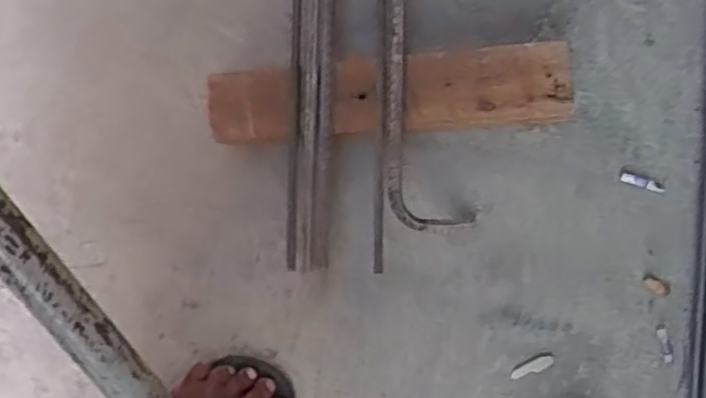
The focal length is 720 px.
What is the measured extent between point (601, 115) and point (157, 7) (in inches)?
18.39

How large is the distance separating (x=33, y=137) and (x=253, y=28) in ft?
0.92

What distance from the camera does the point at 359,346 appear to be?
0.75 m

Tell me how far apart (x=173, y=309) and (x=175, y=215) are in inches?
4.01

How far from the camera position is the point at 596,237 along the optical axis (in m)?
0.70

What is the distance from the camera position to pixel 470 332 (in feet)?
2.37

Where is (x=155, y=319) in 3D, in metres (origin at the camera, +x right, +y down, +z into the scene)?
(-0.215, 0.131, 0.790)

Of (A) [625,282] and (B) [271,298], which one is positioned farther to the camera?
(B) [271,298]

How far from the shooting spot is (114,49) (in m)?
0.78

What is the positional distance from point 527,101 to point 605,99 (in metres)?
0.09

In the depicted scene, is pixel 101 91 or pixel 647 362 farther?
pixel 101 91

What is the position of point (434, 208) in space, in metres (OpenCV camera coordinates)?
(0.082, 0.010, 0.729)

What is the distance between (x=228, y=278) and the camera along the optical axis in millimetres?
770

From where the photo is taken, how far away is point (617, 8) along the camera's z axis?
0.68 m

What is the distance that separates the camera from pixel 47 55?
0.79m

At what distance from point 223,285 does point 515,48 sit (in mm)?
383

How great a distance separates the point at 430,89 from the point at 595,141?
0.17 meters

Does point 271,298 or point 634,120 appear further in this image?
point 271,298

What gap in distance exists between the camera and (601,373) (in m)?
0.70

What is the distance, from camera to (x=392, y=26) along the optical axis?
67.3 centimetres

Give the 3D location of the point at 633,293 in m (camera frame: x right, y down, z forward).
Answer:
(0.266, 0.090, 0.688)
